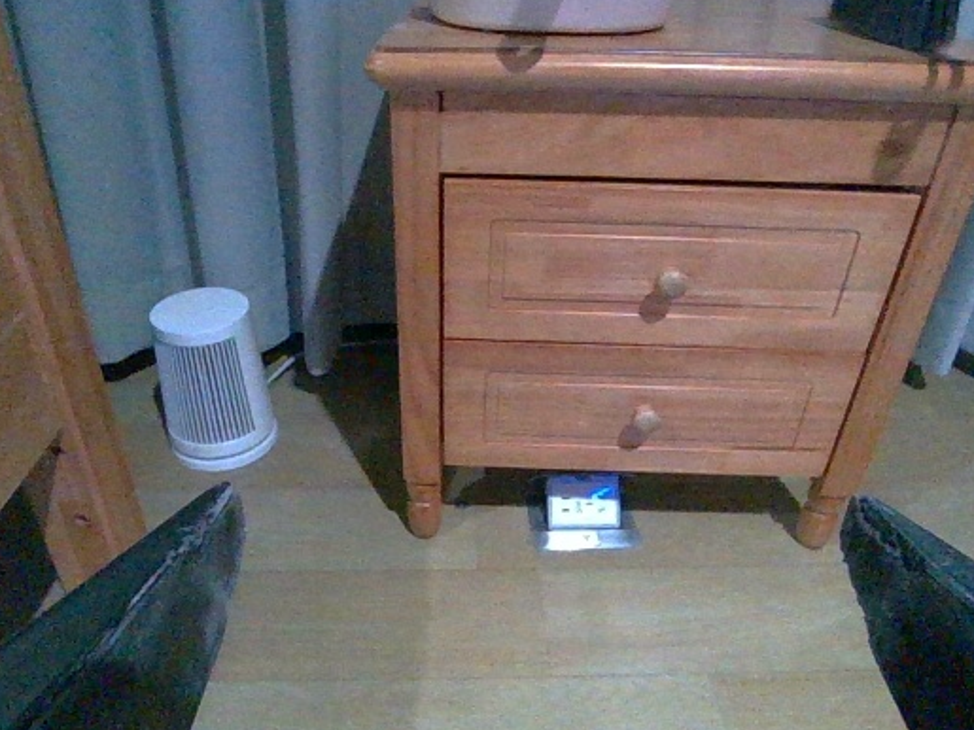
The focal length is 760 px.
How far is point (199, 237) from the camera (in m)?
0.877
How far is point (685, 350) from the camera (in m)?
0.657
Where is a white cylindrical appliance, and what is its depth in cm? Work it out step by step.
Location: (214, 377)
Opposite edges: (197, 287), (229, 470)
Size in the image = sqrt((229 - 197)**2 + (470 - 287)**2) = 186 px
Physical size ~ 21.9 cm
Depth = focal length * physical size / size in the image = 760 * 21.9 / 186 = 89.5 cm
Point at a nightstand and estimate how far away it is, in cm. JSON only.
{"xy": [683, 273], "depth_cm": 61.9}
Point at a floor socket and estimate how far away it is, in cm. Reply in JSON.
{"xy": [583, 507], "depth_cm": 79.3}
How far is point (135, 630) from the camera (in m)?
0.073
